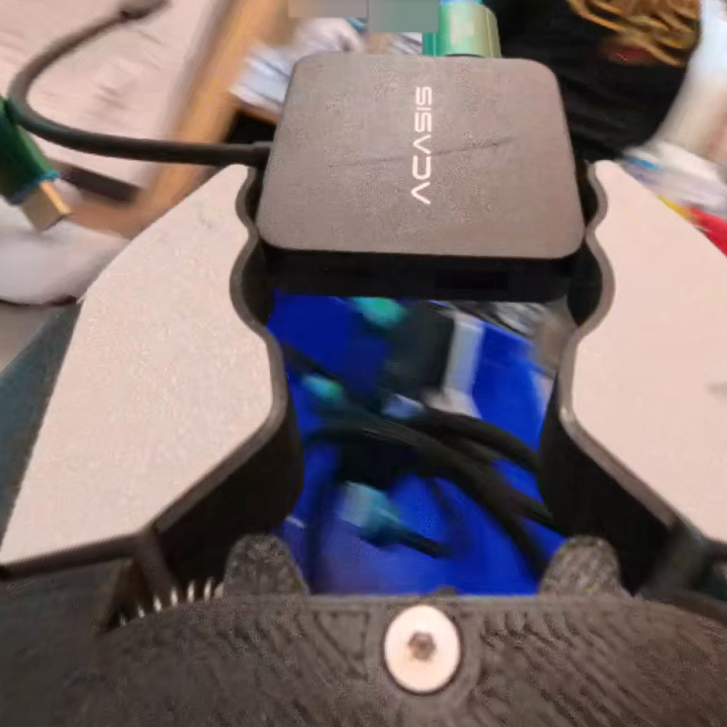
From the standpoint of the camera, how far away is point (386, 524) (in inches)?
11.92

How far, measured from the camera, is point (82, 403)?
0.267ft

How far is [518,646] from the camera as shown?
0.056 m

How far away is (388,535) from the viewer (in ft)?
0.996

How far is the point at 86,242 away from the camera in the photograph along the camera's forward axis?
55.6cm

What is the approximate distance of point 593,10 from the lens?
1.123 meters

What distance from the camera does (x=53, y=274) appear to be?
49.5cm
